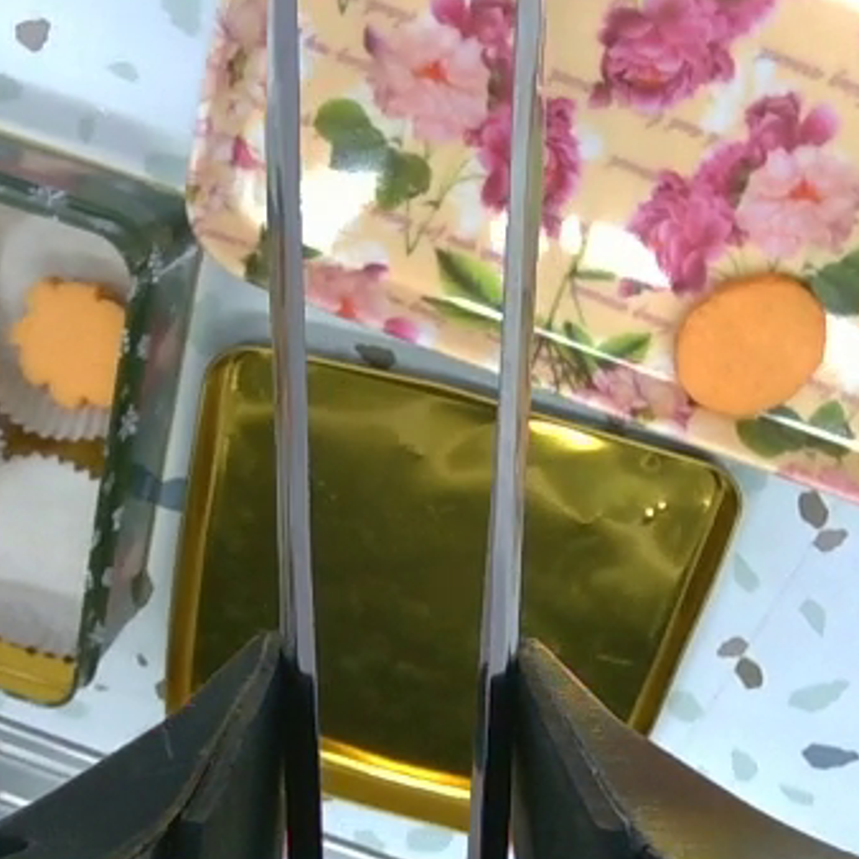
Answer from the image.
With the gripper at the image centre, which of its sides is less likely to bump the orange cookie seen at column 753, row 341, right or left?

Left

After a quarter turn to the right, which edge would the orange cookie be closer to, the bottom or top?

Bottom

